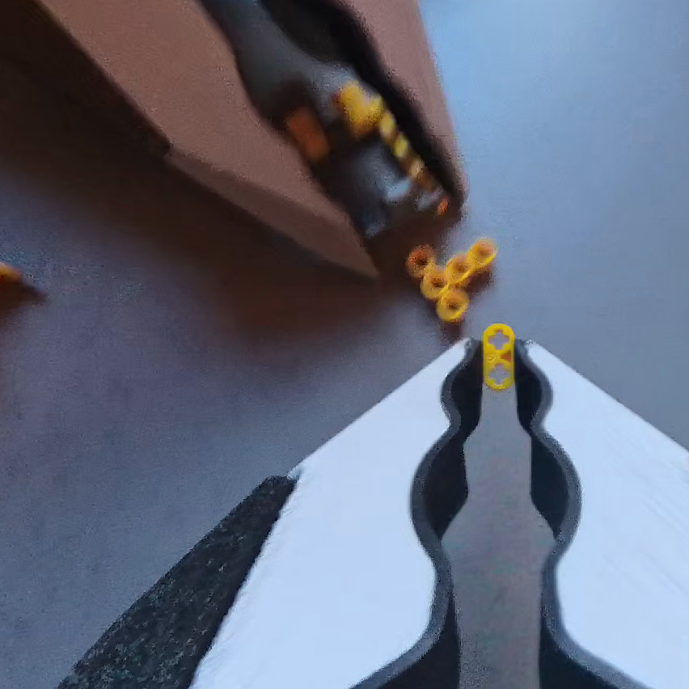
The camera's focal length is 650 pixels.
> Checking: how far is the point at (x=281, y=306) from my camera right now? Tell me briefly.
20.4 cm from the camera.
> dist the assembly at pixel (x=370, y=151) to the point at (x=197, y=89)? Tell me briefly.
About 6.6 cm, straight-line.
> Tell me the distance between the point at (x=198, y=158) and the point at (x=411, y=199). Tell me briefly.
Approximately 5.2 cm.
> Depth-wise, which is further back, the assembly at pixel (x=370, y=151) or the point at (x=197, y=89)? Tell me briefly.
I think the assembly at pixel (x=370, y=151).
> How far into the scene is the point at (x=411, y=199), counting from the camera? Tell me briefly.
17.9 cm.
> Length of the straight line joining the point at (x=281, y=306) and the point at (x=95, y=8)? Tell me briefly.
8.2 cm or so.
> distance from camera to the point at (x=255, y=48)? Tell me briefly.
The point at (x=255, y=48) sits about 22.7 cm away.
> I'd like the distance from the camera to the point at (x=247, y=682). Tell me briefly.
Close to 6.8 cm.
